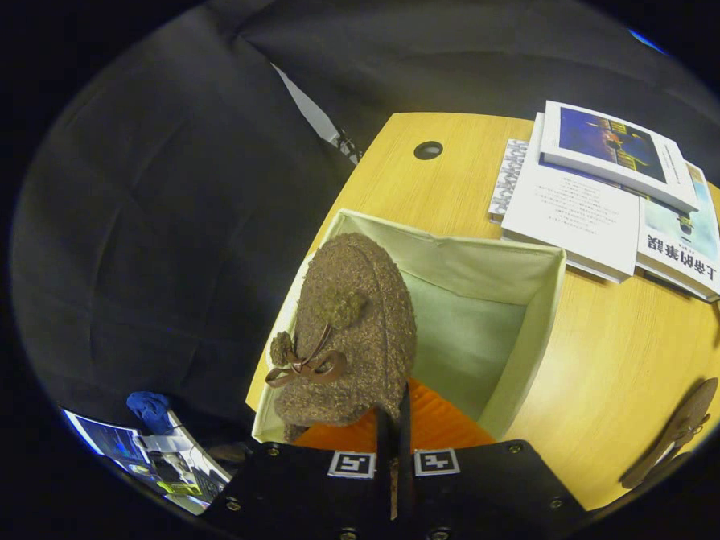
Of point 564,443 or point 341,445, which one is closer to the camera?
point 341,445

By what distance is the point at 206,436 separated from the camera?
73.3 centimetres

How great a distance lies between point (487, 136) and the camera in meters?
0.423

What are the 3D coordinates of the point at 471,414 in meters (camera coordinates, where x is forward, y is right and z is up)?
(0.250, 0.127, -0.199)

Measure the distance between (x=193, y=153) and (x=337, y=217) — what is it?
60.9 centimetres

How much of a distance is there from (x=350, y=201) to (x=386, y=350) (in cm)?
43.3

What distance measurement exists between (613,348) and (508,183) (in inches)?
11.87

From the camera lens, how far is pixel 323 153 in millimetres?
868

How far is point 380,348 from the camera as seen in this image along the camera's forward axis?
0.367ft

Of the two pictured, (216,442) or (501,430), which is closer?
(501,430)

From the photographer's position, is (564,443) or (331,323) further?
(564,443)

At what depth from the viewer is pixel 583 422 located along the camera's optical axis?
176 millimetres

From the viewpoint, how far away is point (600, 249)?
0.193 meters

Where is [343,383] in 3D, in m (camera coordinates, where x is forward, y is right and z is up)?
(0.109, -0.009, -0.058)

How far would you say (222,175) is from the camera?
2.083ft

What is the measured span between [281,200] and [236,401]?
34.97 inches

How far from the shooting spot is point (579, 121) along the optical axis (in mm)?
214
